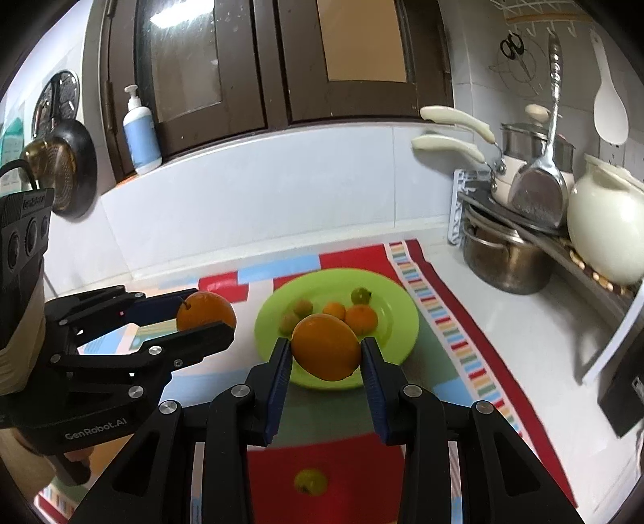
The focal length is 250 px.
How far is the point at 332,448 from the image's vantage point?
0.658ft

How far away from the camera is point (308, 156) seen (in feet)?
1.243

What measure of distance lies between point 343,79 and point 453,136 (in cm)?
23.9

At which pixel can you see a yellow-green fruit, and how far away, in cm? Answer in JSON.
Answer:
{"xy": [310, 482], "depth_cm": 15.4}

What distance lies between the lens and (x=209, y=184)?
0.376m

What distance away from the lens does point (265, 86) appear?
347 millimetres

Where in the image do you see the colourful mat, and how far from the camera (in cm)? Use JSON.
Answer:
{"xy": [443, 323], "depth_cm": 31.7}

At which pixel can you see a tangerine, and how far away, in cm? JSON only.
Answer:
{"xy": [361, 319], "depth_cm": 30.1}

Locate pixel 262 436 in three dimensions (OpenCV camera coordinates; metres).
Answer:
(-0.019, 0.047, 0.061)

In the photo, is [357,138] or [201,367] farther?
[357,138]

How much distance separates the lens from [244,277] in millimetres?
445

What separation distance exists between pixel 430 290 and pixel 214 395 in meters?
0.353

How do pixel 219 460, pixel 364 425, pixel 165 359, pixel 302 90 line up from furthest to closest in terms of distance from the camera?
pixel 302 90 → pixel 364 425 → pixel 165 359 → pixel 219 460

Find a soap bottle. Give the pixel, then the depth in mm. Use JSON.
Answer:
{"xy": [141, 133], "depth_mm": 298}

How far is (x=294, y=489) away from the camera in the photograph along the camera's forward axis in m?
0.166

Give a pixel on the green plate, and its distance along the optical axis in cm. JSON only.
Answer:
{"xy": [399, 323], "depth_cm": 31.0}

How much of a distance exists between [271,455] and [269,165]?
40.8 centimetres

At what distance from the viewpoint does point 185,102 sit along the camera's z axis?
1.110ft

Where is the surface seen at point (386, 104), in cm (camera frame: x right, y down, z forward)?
(11.9, -34.1, 39.3)

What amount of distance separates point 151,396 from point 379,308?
0.310 m

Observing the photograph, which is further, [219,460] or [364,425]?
[364,425]

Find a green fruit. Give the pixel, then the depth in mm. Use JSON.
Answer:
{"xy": [360, 296], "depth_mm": 348}

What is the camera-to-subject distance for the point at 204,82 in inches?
12.75
